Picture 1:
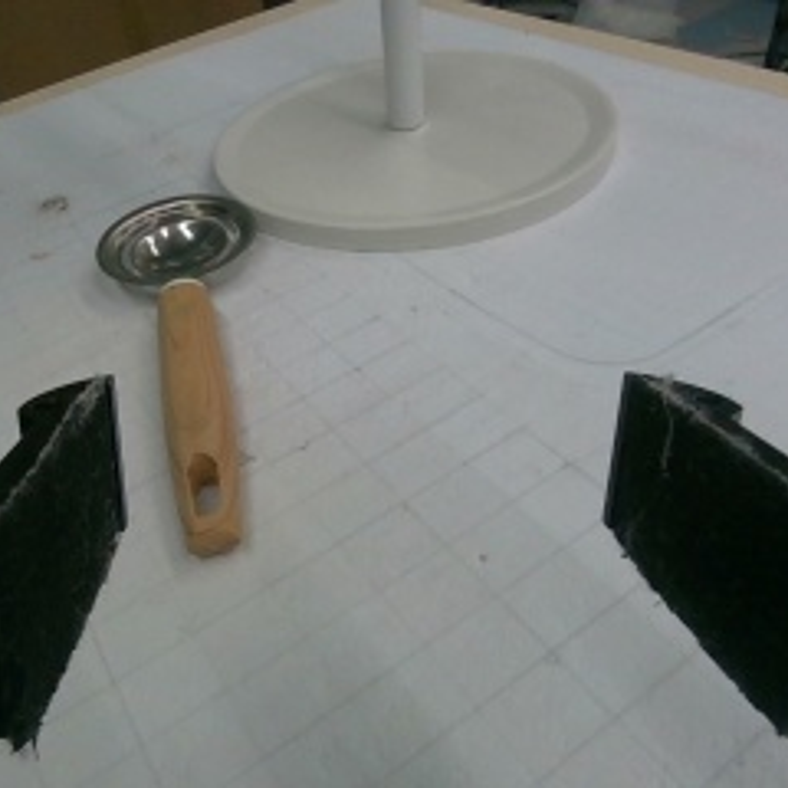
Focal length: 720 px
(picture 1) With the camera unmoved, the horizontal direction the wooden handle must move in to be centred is right.
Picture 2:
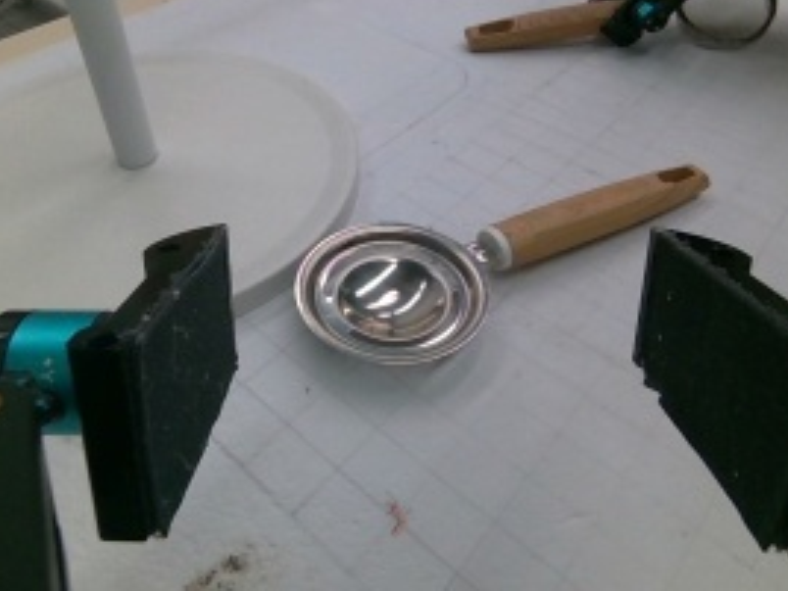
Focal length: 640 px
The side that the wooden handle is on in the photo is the right.
